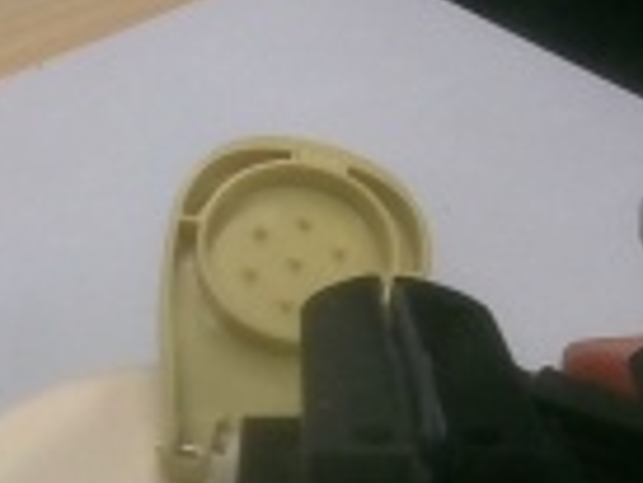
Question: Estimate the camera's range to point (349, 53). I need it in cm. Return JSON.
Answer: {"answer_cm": 44.8}

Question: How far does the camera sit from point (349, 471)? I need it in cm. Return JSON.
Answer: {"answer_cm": 7.9}

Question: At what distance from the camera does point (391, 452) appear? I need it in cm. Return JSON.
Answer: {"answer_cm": 7.9}

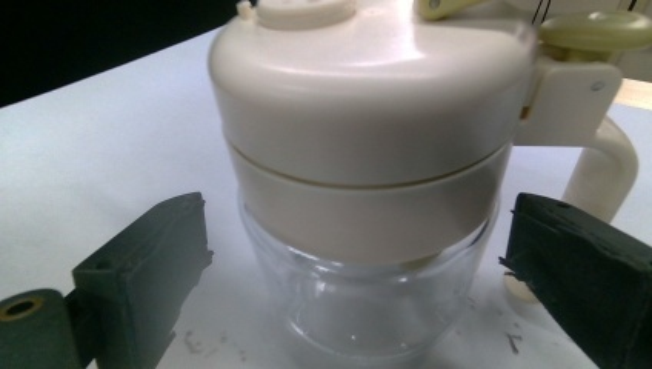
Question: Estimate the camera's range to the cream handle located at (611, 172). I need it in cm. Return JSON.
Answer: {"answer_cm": 9.4}

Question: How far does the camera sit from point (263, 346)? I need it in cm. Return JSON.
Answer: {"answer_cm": 13.6}

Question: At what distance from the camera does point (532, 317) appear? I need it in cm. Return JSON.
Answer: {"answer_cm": 13.4}

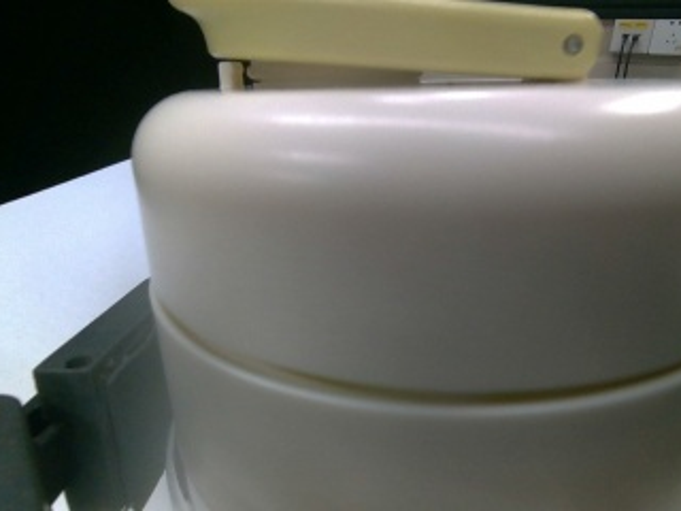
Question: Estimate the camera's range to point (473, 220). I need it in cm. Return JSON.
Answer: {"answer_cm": 4.1}

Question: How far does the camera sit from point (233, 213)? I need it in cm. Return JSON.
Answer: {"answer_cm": 4.7}

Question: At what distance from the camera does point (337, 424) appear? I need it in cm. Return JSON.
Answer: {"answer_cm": 5.0}

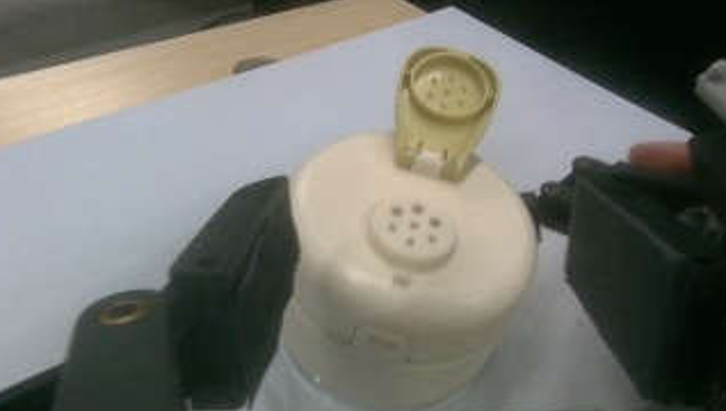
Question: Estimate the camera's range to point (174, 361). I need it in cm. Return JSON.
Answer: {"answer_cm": 5.8}

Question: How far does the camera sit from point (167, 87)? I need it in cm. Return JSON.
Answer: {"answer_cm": 38.4}

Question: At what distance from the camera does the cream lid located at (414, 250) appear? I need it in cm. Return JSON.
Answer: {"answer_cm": 12.7}

